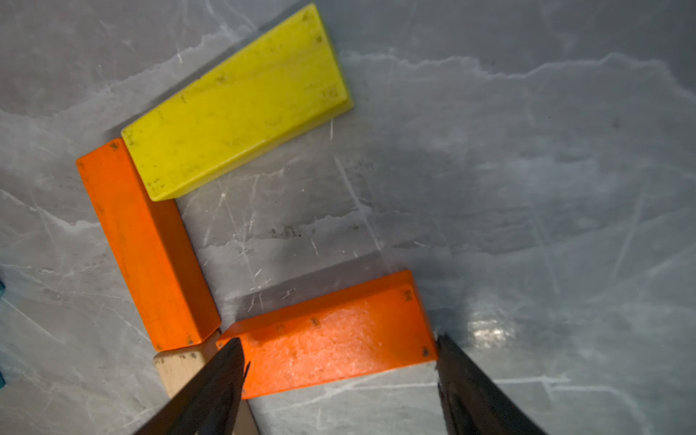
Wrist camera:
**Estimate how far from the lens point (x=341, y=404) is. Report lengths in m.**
0.119

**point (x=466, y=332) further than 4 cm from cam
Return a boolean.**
True

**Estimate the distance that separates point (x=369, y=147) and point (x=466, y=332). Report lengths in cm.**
8.0

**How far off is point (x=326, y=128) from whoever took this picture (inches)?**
3.8

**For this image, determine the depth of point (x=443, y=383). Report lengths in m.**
0.089

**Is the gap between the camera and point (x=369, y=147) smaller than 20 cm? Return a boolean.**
True

